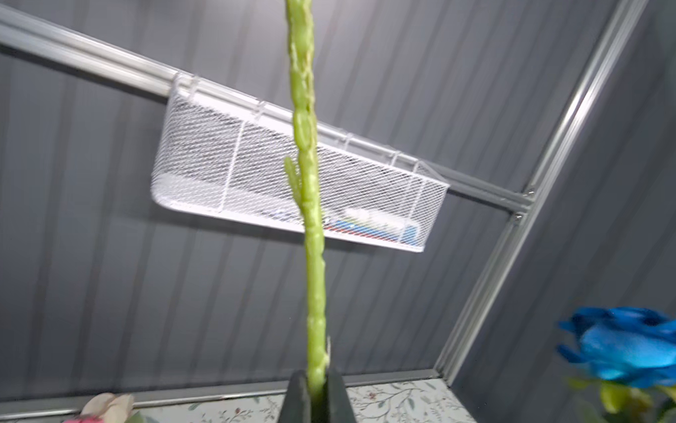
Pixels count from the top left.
I'm checking: the spot at <497, 175> further than 30 centimetres from the camera? yes
So how far away from us is the spot at <534, 145> in this picture (centimeters)? 76 centimetres
Could you check if the spot at <666, 106> is closer to the camera than 50 centimetres? no
How distant is the spot at <399, 37> from the spot at <345, 79> (centimeters)? 11 centimetres
Find the depth of the spot at <335, 88>. In centimeters, please. 50 centimetres
Along the viewing direction, how far away is the spot at <345, 79> (centimeters)? 50 centimetres
Find the real distance, not the image one, between the spot at <534, 145> and the spot at <335, 88>. In centimeters, please. 51 centimetres
